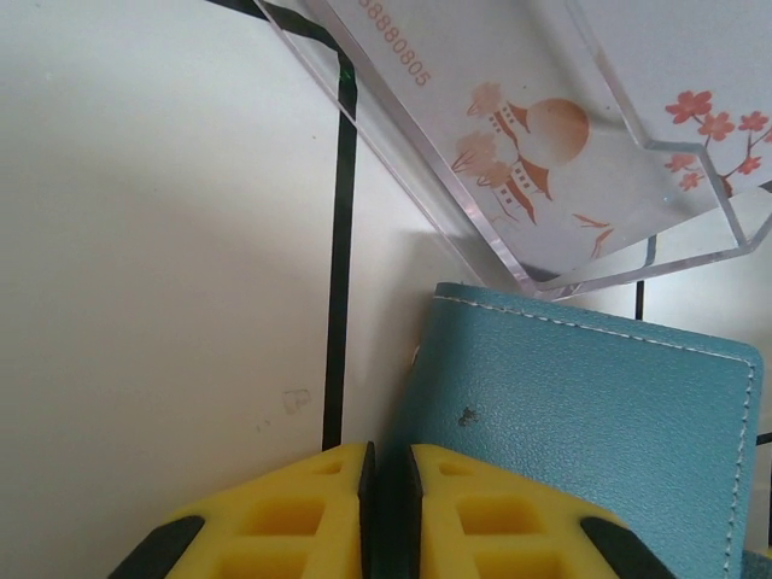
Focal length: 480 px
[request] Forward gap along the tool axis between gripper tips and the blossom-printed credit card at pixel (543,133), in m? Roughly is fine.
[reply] About 0.02 metres, forward only.
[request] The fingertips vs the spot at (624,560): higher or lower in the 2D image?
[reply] The fingertips are higher in the 2D image.
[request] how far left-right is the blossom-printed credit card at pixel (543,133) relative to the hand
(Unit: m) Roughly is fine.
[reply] My estimate is 0.03 metres to the right.
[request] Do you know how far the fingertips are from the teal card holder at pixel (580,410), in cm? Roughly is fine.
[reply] I'd put it at 4 centimetres.
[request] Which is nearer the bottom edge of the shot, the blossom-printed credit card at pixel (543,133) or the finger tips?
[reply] The finger tips are closer to the bottom edge than the blossom-printed credit card at pixel (543,133).
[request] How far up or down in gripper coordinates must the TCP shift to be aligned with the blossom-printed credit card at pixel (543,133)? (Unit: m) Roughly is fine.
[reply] Shift 0.06 metres up.
